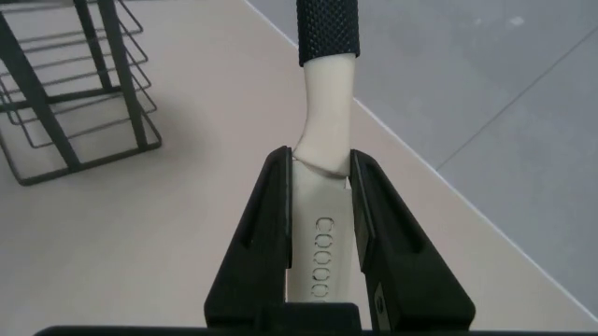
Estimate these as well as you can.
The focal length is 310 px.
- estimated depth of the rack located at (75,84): 458 mm.
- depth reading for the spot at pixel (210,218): 398 mm.
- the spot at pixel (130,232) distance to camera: 347 mm.
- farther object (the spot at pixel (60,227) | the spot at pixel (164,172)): The spot at pixel (164,172).
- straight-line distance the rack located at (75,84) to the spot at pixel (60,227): 246 mm.
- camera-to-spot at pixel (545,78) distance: 395 mm.
